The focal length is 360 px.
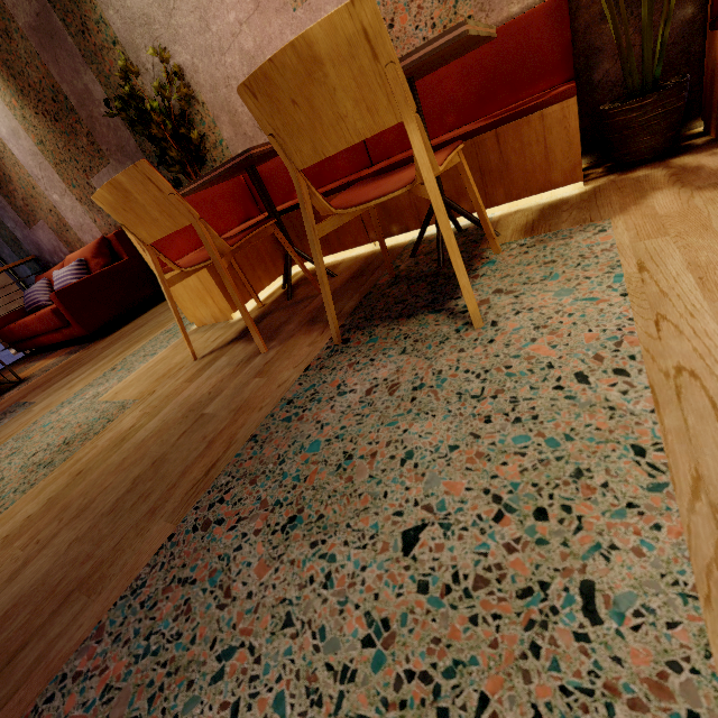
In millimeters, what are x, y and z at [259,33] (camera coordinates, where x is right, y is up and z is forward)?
(-657, 2158, 2377)

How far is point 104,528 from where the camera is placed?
102 centimetres

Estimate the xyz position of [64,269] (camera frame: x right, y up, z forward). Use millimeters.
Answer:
(-3342, 1012, 4074)

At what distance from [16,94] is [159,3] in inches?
89.9

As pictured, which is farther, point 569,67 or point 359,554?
point 569,67

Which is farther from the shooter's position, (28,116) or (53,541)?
(28,116)

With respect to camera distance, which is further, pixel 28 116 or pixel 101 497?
pixel 28 116

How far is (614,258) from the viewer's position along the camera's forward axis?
1.13 m

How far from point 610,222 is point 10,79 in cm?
530

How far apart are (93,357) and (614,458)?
3.75 meters

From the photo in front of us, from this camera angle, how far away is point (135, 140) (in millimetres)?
3326

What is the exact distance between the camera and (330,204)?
1.25m

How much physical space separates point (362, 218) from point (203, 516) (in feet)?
6.45

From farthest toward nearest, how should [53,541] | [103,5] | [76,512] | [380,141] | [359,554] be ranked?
1. [103,5]
2. [380,141]
3. [76,512]
4. [53,541]
5. [359,554]

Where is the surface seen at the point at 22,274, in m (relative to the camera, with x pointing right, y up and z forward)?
(-5.52, 1.39, 5.89)

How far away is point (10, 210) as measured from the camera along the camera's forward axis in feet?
16.0

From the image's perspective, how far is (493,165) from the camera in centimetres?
185

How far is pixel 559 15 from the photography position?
1719 millimetres

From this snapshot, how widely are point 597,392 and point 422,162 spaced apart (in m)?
0.72

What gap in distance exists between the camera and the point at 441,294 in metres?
1.42

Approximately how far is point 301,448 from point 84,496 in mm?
842

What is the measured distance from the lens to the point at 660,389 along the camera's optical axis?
0.69m

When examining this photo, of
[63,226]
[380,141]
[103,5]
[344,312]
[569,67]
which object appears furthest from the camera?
[63,226]
